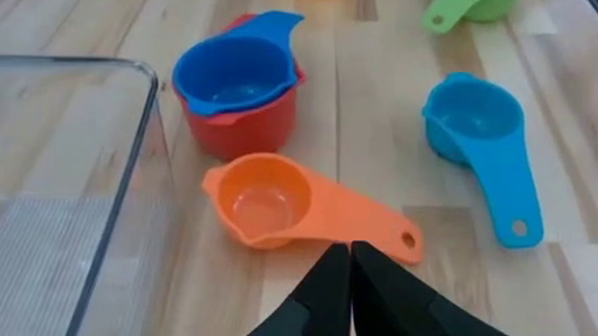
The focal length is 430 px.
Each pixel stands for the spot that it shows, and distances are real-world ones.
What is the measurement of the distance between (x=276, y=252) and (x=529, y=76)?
27.3 cm

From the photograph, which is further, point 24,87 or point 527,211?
point 24,87

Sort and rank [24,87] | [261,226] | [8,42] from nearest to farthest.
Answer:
[261,226] < [24,87] < [8,42]

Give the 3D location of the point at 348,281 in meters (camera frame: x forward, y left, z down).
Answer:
(0.080, -0.009, 0.022)

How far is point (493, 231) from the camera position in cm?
24.3

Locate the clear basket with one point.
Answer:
(4, 209)

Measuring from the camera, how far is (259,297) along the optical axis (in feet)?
0.785

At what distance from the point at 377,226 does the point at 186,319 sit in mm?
120

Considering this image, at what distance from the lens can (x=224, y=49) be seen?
30.5cm

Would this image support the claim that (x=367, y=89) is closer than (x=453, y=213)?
No

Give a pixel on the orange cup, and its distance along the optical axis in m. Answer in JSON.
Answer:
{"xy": [278, 204], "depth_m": 0.275}

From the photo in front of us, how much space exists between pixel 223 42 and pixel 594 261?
0.916 feet

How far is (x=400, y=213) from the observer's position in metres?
0.275

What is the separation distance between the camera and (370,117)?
1.097ft

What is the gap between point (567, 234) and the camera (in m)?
0.263

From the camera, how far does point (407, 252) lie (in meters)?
0.247

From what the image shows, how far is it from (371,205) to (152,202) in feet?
0.472

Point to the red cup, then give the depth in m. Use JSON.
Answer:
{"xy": [243, 133], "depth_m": 0.280}

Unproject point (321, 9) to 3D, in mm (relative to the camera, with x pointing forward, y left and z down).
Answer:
(438, -24, -160)

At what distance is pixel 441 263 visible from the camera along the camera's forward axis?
0.825ft
